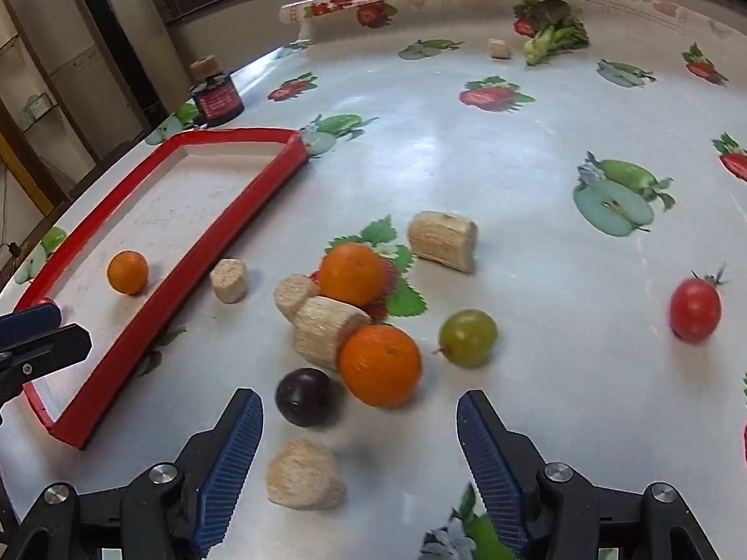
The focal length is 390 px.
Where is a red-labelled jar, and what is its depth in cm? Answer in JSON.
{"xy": [215, 95], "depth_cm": 41.9}
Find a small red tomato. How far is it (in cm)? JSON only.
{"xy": [687, 312], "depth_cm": 14.0}
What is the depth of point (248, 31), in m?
1.482
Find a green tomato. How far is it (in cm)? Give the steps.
Location: (468, 335)
Edge pixels: (456, 364), (477, 310)
Size in pixels = sqrt((477 - 456)^2 + (364 - 310)^2) = 58 px
Actual size ≈ 2.6 cm
Depth = focal length * actual size / size in pixels = 390 * 2.6 / 58 = 17.5 cm
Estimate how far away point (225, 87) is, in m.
0.422
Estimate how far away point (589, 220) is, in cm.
21.3
